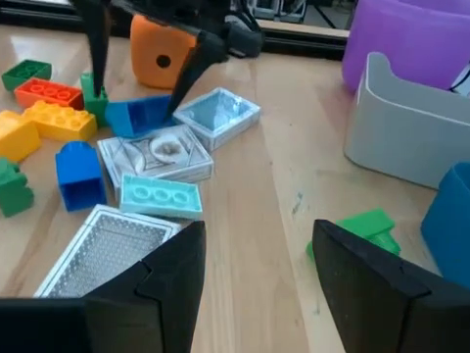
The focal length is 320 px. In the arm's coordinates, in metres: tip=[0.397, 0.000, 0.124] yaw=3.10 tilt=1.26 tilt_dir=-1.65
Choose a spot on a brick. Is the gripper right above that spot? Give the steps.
Brick: at (133, 116)
Going straight down, the gripper lands: below the picture
Offset right in the picture ≈ -0.094 m
Offset up in the picture ≈ 0.197 m
Picture right, in the arm's axes = (cos(yaw), sin(yaw)) = (cos(3.10), sin(3.10)) = (-0.999, 0.042)
Picture up, in the arm's axes = (-sin(yaw), cos(yaw)) = (-0.042, -0.999)
Move = offset right × picture right + offset up × picture up = -0.094 × (-0.999, 0.042) + 0.197 × (-0.042, -0.999) = (0.086, -0.201) m
New position = tip + move = (0.397, 0.000) + (0.086, -0.201) = (0.483, -0.201) m
Distance to move = √(0.086² + (-0.201)²) = 0.219 m
Lined up (within 0.02 m)? 0.219 ≥ 0.02, so no
